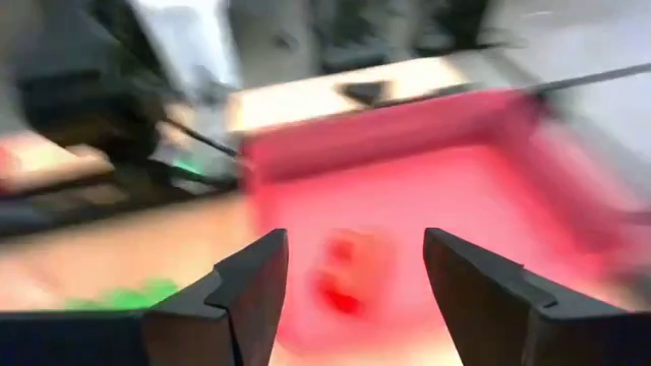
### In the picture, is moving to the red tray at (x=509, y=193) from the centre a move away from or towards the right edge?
towards

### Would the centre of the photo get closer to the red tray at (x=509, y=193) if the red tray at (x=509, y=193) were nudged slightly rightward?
no

